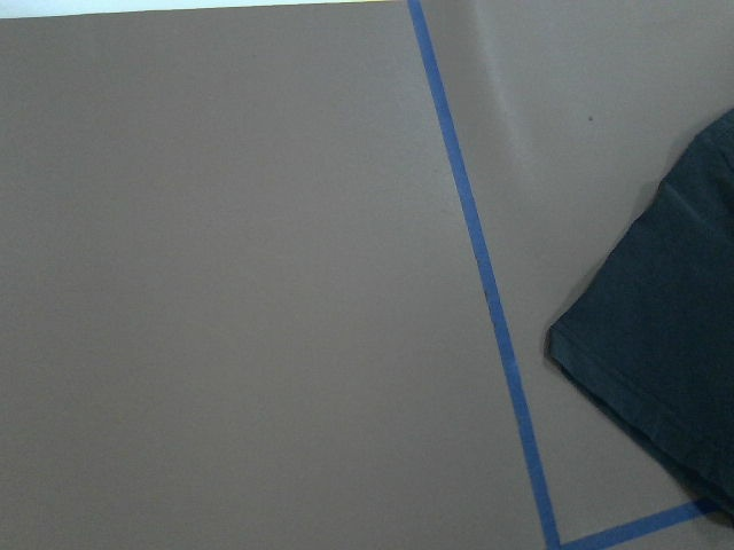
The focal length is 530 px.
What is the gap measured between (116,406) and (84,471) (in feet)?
0.121

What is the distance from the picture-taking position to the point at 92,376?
30.1 centimetres

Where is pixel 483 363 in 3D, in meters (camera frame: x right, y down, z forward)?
(0.075, 0.056, 0.347)

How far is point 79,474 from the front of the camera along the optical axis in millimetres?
287

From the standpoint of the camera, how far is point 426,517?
316 mm

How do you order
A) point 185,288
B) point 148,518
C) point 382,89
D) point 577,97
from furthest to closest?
point 577,97 → point 382,89 → point 185,288 → point 148,518

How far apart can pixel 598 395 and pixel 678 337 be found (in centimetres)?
8.1

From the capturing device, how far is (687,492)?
353 mm

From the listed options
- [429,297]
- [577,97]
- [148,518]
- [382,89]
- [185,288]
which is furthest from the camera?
[577,97]

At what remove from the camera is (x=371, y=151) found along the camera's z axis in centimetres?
37.0

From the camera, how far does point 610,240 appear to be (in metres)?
0.391

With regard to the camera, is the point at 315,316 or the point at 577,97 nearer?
the point at 315,316

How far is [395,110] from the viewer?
0.381m

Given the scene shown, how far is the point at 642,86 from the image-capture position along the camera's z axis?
43.3 cm

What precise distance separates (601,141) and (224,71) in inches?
11.19

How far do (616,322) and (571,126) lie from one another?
15.3cm

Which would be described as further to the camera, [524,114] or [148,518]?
[524,114]

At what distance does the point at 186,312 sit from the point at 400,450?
15.4cm

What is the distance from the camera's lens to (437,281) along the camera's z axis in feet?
1.166

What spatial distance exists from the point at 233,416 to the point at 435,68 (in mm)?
283

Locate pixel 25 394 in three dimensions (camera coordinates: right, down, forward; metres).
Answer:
(-0.188, 0.064, 0.292)

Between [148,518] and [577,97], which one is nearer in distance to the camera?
[148,518]

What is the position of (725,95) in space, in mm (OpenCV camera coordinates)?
(303, -155, 449)
